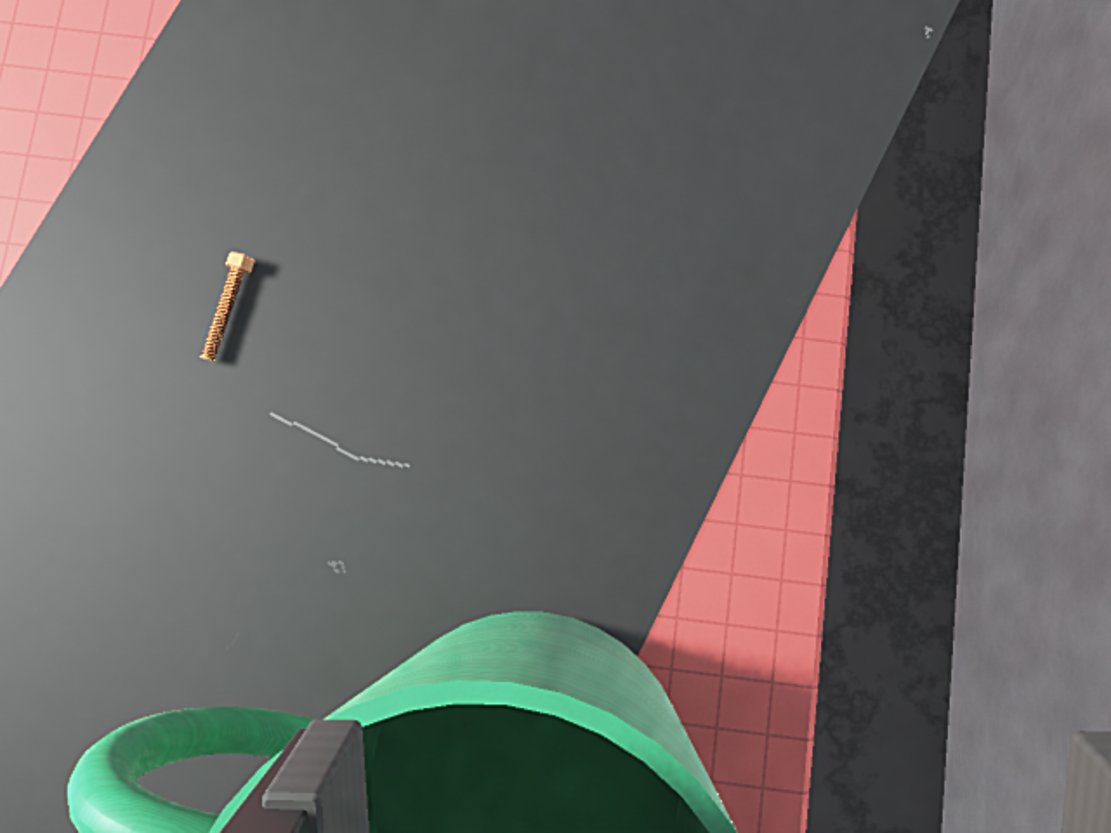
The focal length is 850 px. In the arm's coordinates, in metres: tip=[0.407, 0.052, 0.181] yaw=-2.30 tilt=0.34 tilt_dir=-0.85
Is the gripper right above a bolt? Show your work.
Bolt: at (226, 302)
Spot straight below the gripper: (639, 658)
Offset right in the picture ≈ -0.112 m
Offset up in the picture ≈ 0.093 m
Picture right, in the arm's axes = (cos(yaw), sin(yaw)) = (cos(-2.30), sin(-2.30)) = (-0.666, -0.746)
Picture up, in the arm's axes = (-sin(yaw), cos(yaw)) = (0.746, -0.666)
Move = offset right × picture right + offset up × picture up = -0.112 × (-0.666, -0.746) + 0.093 × (0.746, -0.666) = (0.144, 0.022) m
Goal = tip + move = (0.407, 0.052) + (0.144, 0.022) = (0.551, 0.074) m
Distance to move = √(0.144² + 0.022²) = 0.146 m
Lined up (within 0.02 m)? 0.146 ≥ 0.02, so no
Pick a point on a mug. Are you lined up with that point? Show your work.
Mug: at (453, 745)
Spot straight below the gripper: (639, 658)
Offset right in the picture ≈ -0.048 m
Offset up in the picture ≈ -0.021 m
Picture right, in the arm's axes = (cos(yaw), sin(yaw)) = (cos(-2.30), sin(-2.30)) = (-0.666, -0.746)
Picture up, in the arm's axes = (-sin(yaw), cos(yaw)) = (0.746, -0.666)
Move = offset right × picture right + offset up × picture up = -0.048 × (-0.666, -0.746) + (-0.021) × (0.746, -0.666) = (0.016, 0.050) m
Goal = tip + move = (0.407, 0.052) + (0.016, 0.050) = (0.423, 0.102) m
Distance to move = √(0.016² + 0.050²) = 0.052 m
Lined up (within 0.02 m)? 0.052 ≥ 0.02, so no
